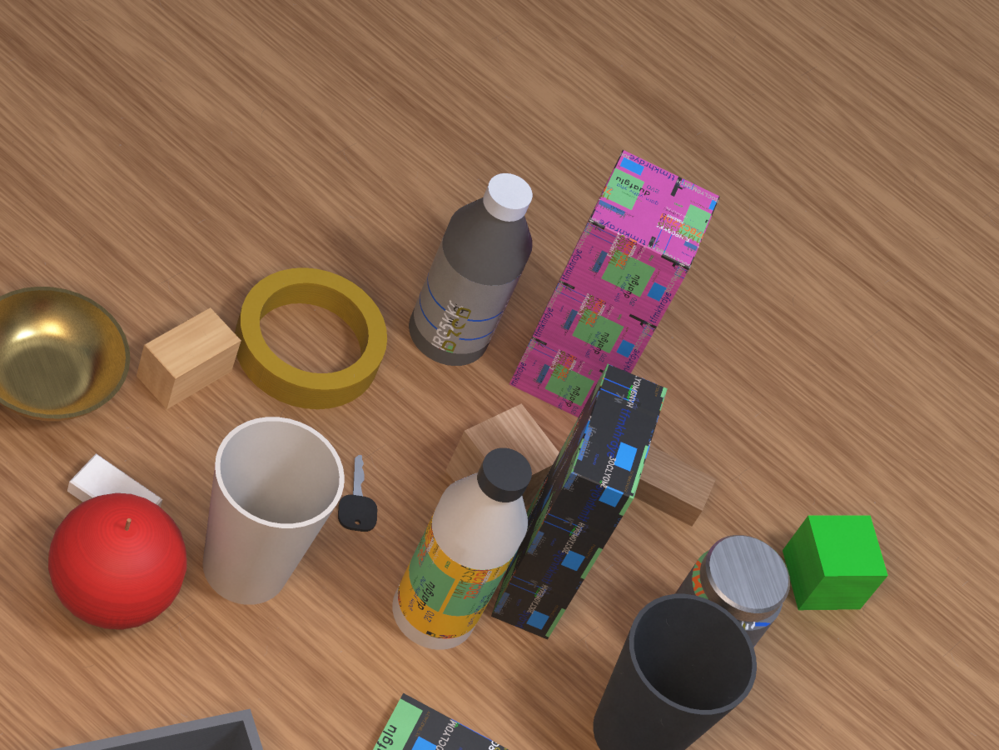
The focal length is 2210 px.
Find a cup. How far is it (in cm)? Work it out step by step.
Pixel: (682, 668)
Edges: (617, 659), (733, 707)
Span in the image = sqrt((733 - 617)^2 + (707 - 659)^2) = 126 px
Physical span: about 7.9 cm
Distance = focal length * physical span / span in the image = 2210 * 7.9 / 126 = 138.6 cm
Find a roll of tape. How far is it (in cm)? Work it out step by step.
Pixel: (295, 379)
Edges: (240, 312), (380, 364)
Span in the image = sqrt((380 - 240)^2 + (364 - 312)^2) = 149 px
Physical span: about 10.1 cm
Distance = focal length * physical span / span in the image = 2210 * 10.1 / 149 = 149.8 cm
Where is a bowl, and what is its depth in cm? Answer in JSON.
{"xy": [58, 354], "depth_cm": 146.5}
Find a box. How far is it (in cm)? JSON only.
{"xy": [580, 501], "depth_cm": 132.5}
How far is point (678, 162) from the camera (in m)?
1.731
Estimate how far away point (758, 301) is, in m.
1.670
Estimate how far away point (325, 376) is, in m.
1.489
